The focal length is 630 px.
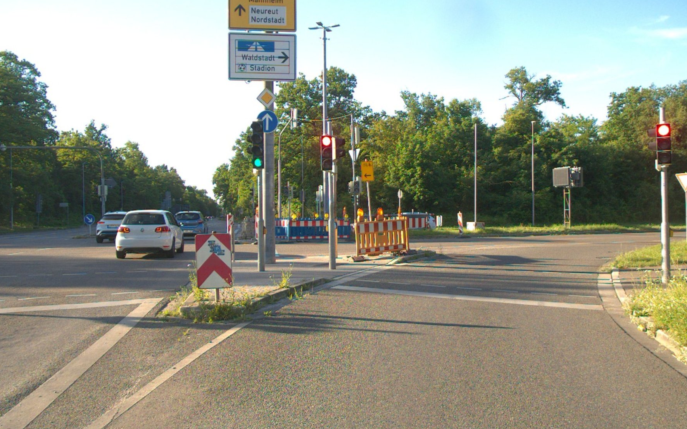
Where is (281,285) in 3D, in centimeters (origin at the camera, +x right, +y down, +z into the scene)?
(-113, 123, 1143)

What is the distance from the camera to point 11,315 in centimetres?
887

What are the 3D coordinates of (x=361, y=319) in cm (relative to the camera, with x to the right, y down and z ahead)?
(25, 139, 873)

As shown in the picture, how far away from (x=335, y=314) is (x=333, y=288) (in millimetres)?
2661

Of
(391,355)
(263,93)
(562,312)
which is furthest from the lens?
(263,93)

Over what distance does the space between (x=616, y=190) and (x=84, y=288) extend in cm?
7219

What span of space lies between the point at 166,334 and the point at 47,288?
5708mm

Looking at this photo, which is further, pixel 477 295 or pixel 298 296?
pixel 477 295

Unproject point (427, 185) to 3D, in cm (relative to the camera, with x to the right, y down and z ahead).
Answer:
(861, -286, 6422)

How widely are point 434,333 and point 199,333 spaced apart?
9.45ft

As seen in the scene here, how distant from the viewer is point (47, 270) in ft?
51.8

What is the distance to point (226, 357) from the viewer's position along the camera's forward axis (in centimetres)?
646

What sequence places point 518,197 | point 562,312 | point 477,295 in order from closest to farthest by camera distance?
point 562,312 < point 477,295 < point 518,197

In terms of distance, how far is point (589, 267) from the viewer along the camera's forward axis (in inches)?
667

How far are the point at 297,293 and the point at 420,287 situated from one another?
2793mm

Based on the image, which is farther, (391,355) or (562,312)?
(562,312)

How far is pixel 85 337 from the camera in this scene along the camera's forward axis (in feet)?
24.2

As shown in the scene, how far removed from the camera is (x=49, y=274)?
1471 cm

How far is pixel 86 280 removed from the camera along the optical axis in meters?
13.4

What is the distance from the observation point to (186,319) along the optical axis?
8593mm

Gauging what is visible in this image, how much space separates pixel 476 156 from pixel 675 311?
2545 inches

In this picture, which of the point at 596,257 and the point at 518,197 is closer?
the point at 596,257

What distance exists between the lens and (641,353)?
6.97 meters
